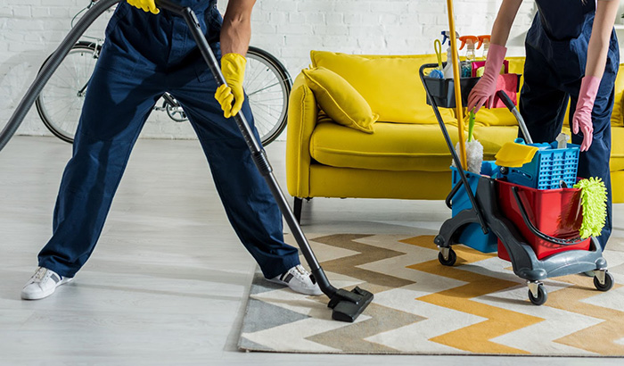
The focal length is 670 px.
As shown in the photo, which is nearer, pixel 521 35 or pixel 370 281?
pixel 370 281

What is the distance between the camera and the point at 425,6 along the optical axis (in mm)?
5047

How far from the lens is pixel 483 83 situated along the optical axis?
2217 millimetres

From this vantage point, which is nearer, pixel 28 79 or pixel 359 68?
pixel 359 68

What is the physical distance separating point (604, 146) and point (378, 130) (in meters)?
0.93

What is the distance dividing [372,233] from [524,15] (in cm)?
300

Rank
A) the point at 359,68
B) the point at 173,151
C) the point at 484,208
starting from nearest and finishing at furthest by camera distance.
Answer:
the point at 484,208 → the point at 359,68 → the point at 173,151

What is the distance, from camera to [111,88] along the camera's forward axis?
1.94m

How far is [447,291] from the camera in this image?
212 cm

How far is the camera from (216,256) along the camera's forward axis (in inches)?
97.2

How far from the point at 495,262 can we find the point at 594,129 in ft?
1.90

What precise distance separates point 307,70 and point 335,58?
563 mm

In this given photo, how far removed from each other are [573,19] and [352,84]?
4.69 ft

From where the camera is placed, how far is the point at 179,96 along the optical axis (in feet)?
6.62

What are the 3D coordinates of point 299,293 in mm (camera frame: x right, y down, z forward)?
(-38, 345, 2092)

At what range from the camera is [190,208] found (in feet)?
10.4

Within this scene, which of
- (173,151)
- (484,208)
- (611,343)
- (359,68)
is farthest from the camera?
(173,151)

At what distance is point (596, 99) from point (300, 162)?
1.19 meters

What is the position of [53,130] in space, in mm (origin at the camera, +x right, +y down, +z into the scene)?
(-1850, -374, 4777)

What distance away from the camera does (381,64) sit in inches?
137

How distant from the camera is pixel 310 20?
198 inches

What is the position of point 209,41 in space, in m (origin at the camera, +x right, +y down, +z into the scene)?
(-0.31, -0.42, 2.00)

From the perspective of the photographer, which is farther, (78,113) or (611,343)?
(78,113)
